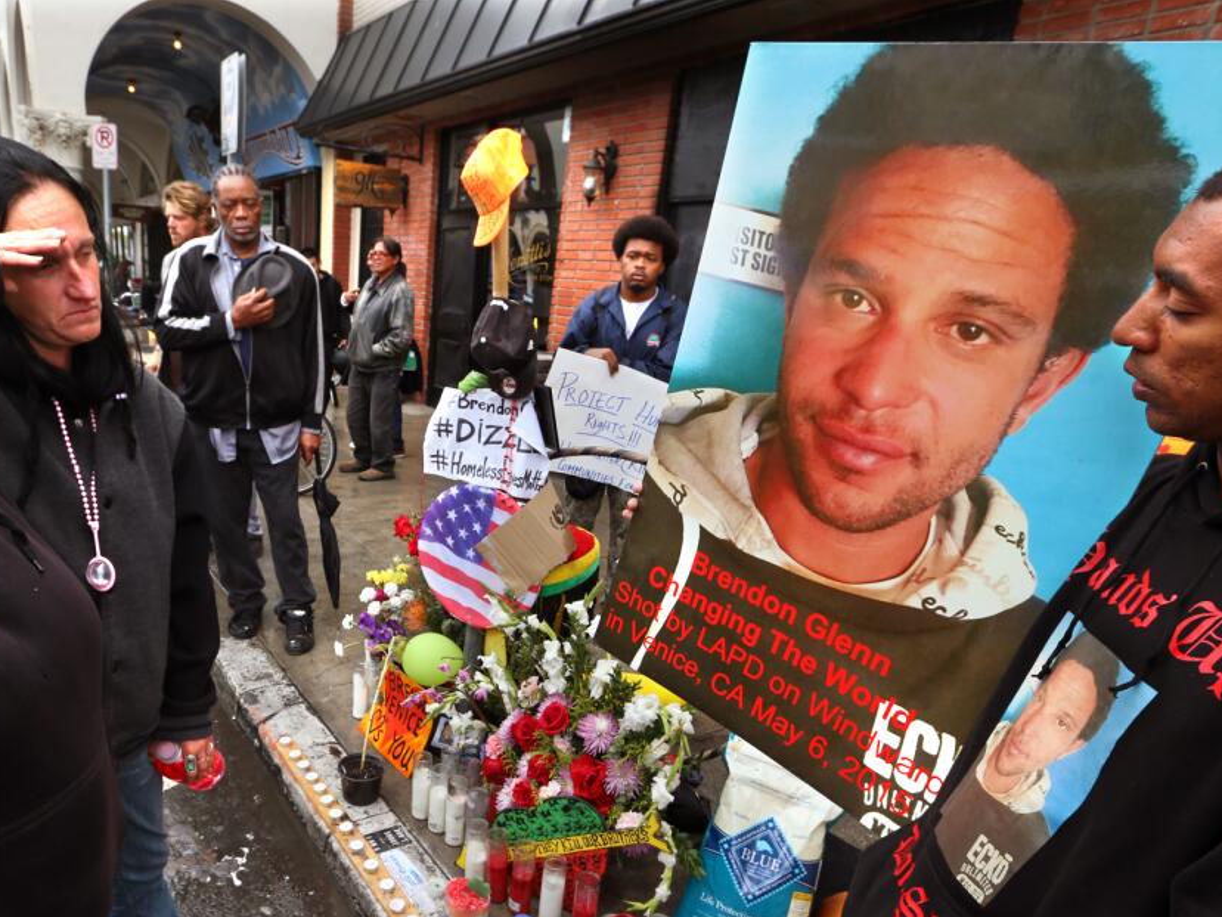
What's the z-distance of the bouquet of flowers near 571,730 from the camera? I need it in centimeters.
It's roughly 241.2 cm from the lens.

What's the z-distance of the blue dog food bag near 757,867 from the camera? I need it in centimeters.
It's roughly 216.5 cm from the lens.

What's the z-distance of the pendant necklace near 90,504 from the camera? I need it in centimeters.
It's roughly 161.0 cm from the lens.

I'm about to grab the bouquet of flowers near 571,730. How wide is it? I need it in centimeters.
Best guess: 48.0 cm.

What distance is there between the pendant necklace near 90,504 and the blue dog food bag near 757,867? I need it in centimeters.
About 153.7 cm apart.

